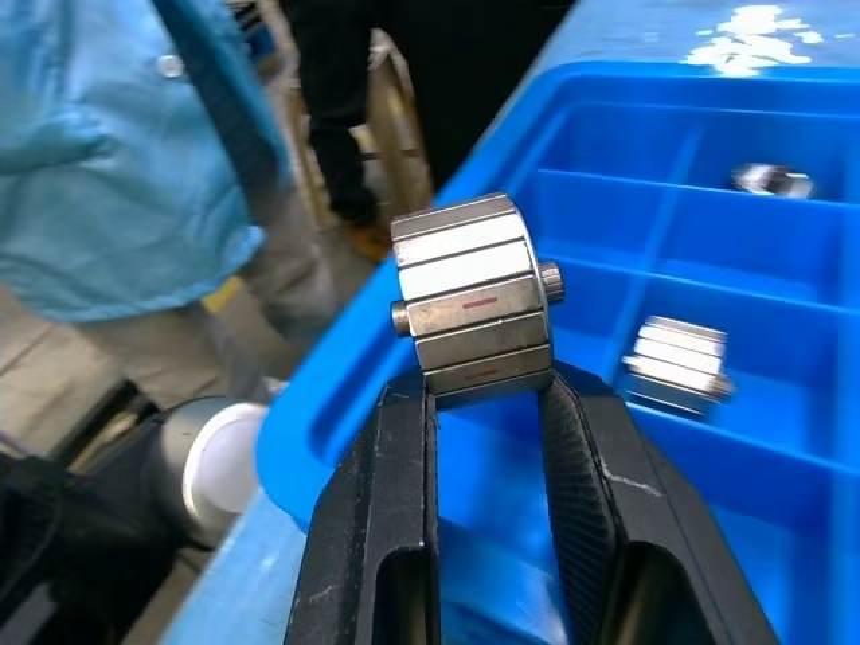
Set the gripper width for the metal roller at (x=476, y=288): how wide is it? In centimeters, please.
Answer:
Looks like 3.1 centimeters.
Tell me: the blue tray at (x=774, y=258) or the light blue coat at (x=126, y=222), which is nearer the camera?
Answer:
The blue tray, I think.
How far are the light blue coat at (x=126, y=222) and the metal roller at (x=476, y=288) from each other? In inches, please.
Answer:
Close to 21.9 inches.
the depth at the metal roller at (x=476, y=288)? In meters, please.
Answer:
The metal roller at (x=476, y=288) sits about 0.088 meters away.
